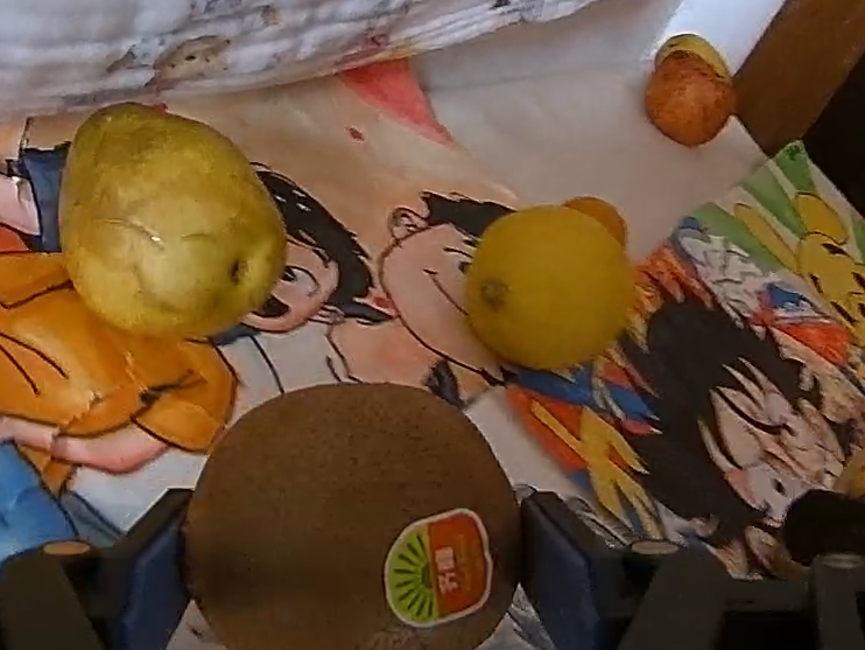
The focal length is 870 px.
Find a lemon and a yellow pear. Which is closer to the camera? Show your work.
Lemon: pixel (550, 282), depth ~ 26.1 cm
Yellow pear: pixel (175, 240), depth ~ 19.2 cm
Compare the depths: 19.2 < 26.1
Answer: yellow pear
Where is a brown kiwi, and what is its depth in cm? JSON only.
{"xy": [356, 519], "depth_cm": 12.1}
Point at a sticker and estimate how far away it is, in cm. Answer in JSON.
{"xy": [441, 567], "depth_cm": 12.2}
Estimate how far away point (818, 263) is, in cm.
52.2
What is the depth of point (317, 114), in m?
0.333
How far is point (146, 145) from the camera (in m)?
0.197
